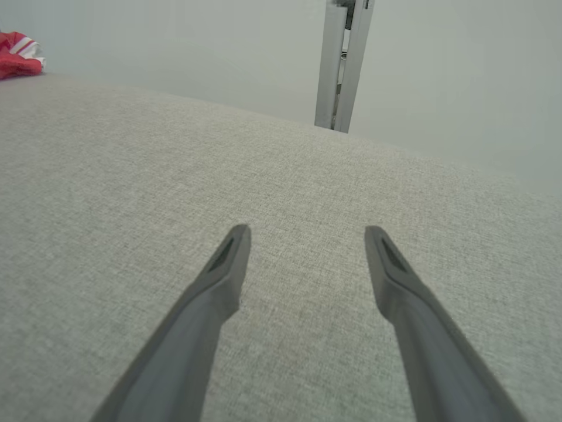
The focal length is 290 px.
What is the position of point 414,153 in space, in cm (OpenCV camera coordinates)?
(13.6, -5.8, 28.5)

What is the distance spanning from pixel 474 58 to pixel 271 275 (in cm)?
52.9

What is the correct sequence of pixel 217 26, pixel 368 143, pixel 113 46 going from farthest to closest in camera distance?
pixel 113 46
pixel 217 26
pixel 368 143

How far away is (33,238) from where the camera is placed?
15.8 centimetres

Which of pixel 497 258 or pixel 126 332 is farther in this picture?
pixel 497 258

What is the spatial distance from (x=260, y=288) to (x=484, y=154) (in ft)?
1.885

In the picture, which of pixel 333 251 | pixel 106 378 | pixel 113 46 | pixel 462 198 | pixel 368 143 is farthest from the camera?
pixel 113 46

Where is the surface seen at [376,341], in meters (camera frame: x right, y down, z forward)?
(0.041, 0.055, 0.120)

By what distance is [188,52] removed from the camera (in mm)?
641

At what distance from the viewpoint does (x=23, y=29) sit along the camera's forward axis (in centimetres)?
78.5

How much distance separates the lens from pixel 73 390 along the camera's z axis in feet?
0.344

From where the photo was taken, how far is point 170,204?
183 mm

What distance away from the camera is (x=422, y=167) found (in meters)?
0.254

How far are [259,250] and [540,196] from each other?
23.9 cm

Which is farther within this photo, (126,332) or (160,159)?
(160,159)

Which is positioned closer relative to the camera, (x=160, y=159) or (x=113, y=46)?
(x=160, y=159)

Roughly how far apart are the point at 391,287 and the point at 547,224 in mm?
197

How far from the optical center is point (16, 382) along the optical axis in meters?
0.106

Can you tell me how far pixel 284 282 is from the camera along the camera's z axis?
0.462 ft

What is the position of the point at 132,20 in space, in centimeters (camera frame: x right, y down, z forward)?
(-33.5, -42.7, 65.0)

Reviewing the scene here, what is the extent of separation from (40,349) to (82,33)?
0.877m

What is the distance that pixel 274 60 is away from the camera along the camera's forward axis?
58.1cm

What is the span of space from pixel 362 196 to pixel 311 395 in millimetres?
132
